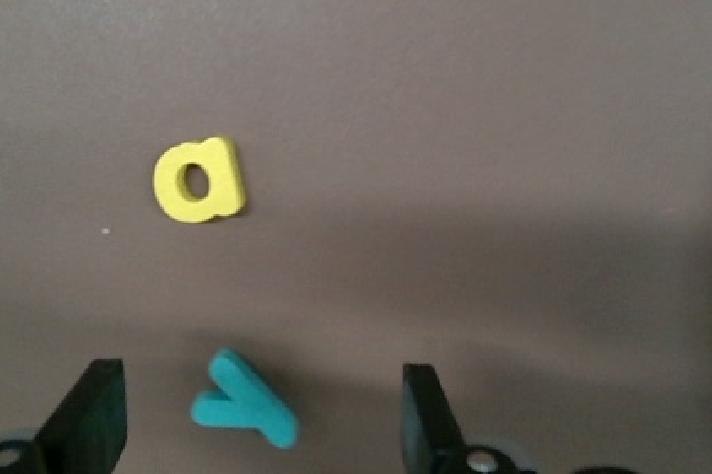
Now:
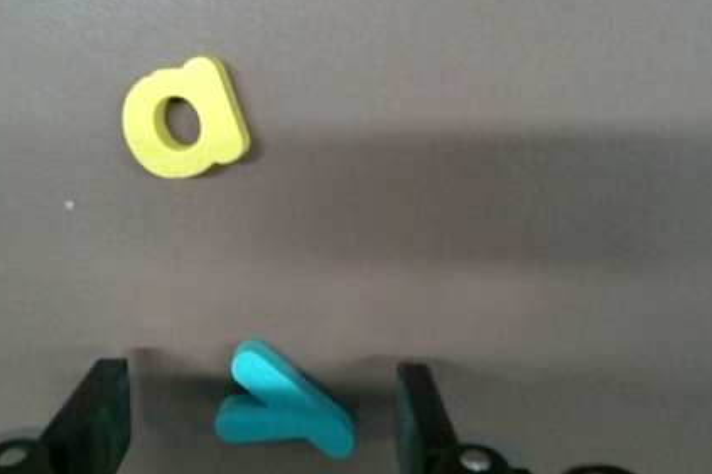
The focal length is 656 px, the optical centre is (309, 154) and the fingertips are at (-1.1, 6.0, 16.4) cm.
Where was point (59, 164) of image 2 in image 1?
[101, 200]
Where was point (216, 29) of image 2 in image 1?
[229, 116]
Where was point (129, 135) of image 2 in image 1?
[156, 187]
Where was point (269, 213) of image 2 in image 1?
[252, 255]
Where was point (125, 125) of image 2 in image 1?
[155, 180]
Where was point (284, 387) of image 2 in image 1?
[247, 388]
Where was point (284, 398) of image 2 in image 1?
[246, 397]
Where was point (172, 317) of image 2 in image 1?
[169, 325]
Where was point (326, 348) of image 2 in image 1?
[284, 360]
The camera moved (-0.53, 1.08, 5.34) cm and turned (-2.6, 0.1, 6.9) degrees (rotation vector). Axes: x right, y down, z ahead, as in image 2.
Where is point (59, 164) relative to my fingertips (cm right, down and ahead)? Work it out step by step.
Match in image 1: (101, 200)
Lens distortion: small
Without the rotation = (101, 200) rotated by (2.6, -0.1, -6.9) degrees = (106, 195)
Parallax in x = 106 - 59 = 47 px
Pixels from centre = 106 - 309 = -203 px
Depth = (focal length × move right - pixels from centre × move ahead) / parallax = (656 × (-0.53) - (-203) × 5.34) / 47 = (-347.68 - (-1084.02)) / 47 = 736.34 / 47 = 15.7 cm
Right of the camera = (x - centre x) × depth / focal length = (59 - 309) × 15.7 / 656 = -6.0 cm
Down from the camera = (y - centre y) × depth / focal length = (164 - 154) × 15.7 / 656 = 0.2 cm
From the fingertips = (right, down, depth) - fingertips = (-6.0, 0.2, 15.7) - (-1.1, 6.0, 16.4) = (-4.9, -5.8, -0.7) cm
Between the fingers? no
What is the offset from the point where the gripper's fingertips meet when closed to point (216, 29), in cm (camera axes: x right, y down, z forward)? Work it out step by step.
Match in image 1: (229, 116)
Lens distortion: small
Without the rotation = (229, 116) rotated by (2.6, -0.1, -6.9) degrees = (222, 96)
Parallax in y = 96 - 29 = 67 px
Pixels from centre = 96 - 154 = -58 px
Depth = (focal length × move down - pixels from centre × move ahead) / parallax = (656 × 1.08 - (-58) × 5.34) / 67 = (708.48 - (-309.72)) / 67 = 1018.2 / 67 = 15.2 cm
Right of the camera = (x - centre x) × depth / focal length = (216 - 309) × 15.2 / 656 = -2.2 cm
Down from the camera = (y - centre y) × depth / focal length = (29 - 154) × 15.2 / 656 = -2.9 cm
From the fingertips = (right, down, depth) - fingertips = (-2.2, -2.9, 15.2) - (-1.1, 6.0, 16.4) = (-1.1, -8.9, -1.2) cm
Between the fingers? no
